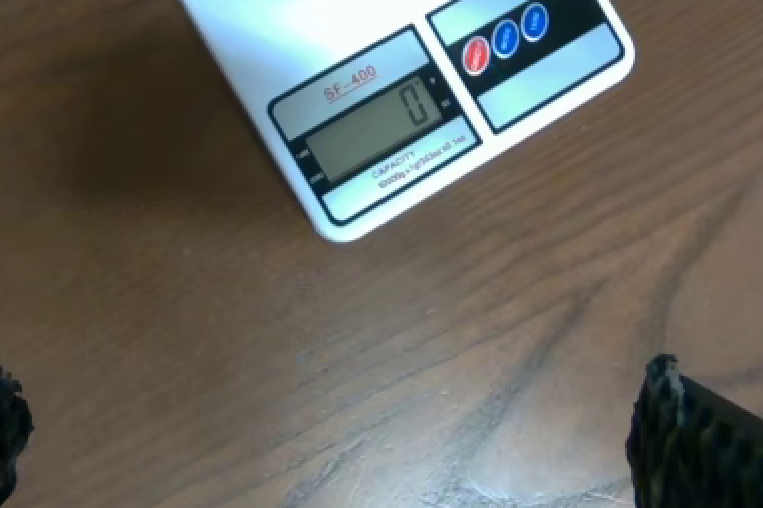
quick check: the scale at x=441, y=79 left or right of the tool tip It's right for the scale at x=441, y=79.
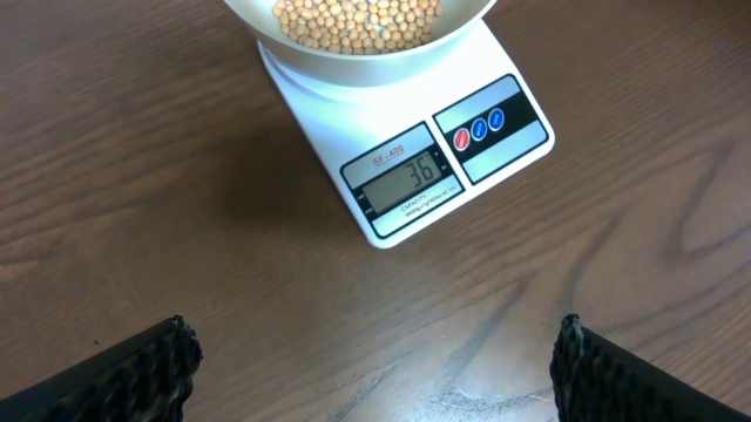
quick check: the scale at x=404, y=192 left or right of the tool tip It's right for the scale at x=404, y=192.
